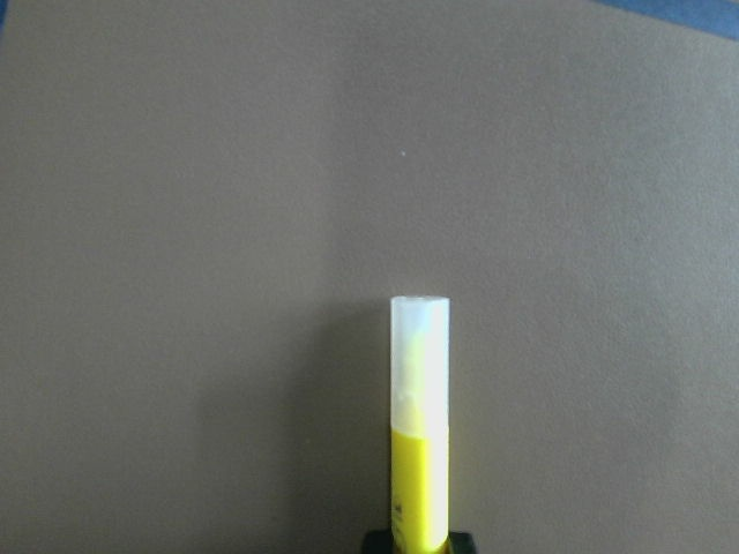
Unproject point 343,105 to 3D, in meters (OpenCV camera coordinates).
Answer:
(-0.008, -0.047, 0.149)

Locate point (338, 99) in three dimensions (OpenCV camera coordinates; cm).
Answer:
(-0.9, -4.9, 14.9)

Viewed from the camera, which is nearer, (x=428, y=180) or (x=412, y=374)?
(x=412, y=374)

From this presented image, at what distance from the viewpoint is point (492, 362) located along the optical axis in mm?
155

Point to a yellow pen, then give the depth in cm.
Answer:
[419, 439], 12.4 cm

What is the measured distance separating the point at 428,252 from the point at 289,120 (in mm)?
54

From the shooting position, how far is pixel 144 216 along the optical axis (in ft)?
0.482

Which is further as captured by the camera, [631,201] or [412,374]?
[631,201]

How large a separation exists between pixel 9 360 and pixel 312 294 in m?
0.085

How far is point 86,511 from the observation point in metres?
0.150

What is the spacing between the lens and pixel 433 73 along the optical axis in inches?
5.93

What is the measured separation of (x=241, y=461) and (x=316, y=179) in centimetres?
8.3

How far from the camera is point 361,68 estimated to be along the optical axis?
14.9 cm

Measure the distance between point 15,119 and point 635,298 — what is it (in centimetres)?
18.1

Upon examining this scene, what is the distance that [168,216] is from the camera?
0.483 feet

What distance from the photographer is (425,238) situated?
0.501ft

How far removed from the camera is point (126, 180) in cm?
14.6
